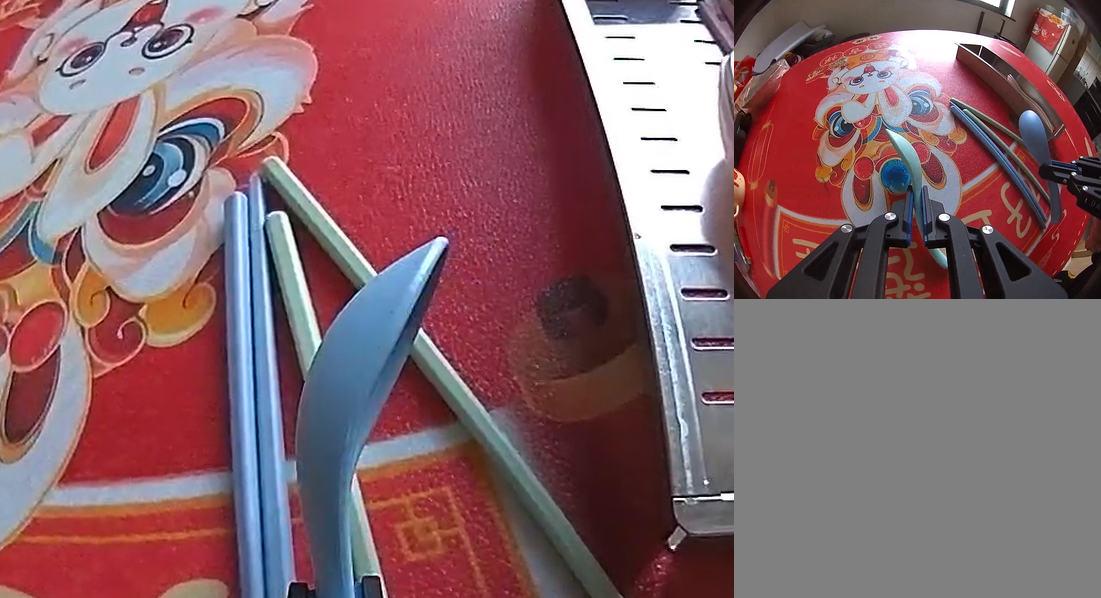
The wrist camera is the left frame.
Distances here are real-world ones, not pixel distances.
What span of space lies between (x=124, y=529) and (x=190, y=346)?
57 mm

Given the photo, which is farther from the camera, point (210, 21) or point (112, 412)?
point (210, 21)

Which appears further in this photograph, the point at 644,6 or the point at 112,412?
the point at 644,6

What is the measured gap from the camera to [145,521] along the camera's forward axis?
168 millimetres

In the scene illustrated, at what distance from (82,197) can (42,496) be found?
12.5cm

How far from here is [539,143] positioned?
22.1 cm

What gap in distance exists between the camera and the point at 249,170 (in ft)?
0.787

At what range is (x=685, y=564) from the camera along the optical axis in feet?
0.445

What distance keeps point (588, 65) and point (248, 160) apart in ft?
0.403

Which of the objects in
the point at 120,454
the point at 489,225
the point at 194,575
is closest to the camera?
the point at 194,575

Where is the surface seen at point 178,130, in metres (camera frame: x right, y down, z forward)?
(-0.074, -0.070, 0.264)

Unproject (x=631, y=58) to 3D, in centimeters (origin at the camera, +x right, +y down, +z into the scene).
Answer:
(10.1, -9.7, 24.1)

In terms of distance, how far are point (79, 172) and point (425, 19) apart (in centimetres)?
15.7

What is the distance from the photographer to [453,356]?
0.180 m

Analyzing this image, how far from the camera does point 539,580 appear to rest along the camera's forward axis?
14.1 centimetres

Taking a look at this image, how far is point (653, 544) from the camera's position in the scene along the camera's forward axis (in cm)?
14.0

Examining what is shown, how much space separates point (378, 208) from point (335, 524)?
0.128m

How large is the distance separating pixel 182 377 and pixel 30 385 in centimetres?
5.7

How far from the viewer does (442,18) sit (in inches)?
10.90

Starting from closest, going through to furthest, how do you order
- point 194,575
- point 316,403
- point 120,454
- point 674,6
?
point 316,403 < point 194,575 < point 120,454 < point 674,6

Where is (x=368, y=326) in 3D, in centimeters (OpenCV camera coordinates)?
(0.0, 0.5, 11.5)

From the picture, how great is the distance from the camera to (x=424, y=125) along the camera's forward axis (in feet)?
0.774

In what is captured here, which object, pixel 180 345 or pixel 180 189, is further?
pixel 180 189
